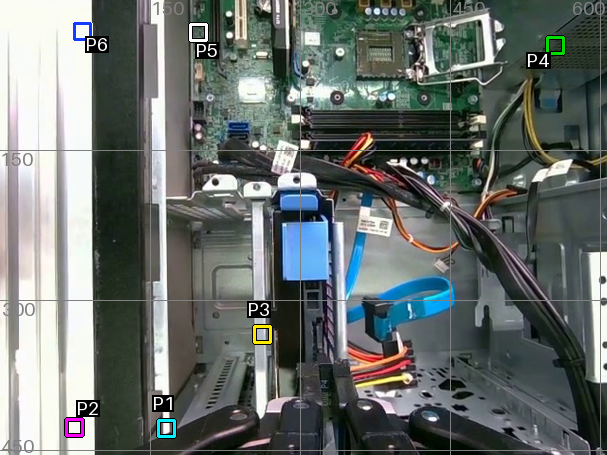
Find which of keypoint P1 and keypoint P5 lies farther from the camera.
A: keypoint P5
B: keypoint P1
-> A
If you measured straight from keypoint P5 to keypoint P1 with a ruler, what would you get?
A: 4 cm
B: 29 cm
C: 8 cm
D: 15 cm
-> B
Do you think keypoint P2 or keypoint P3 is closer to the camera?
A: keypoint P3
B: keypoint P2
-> A
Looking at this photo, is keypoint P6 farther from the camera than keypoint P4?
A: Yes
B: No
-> A
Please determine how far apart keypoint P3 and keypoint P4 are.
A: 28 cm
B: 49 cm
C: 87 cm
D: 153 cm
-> A
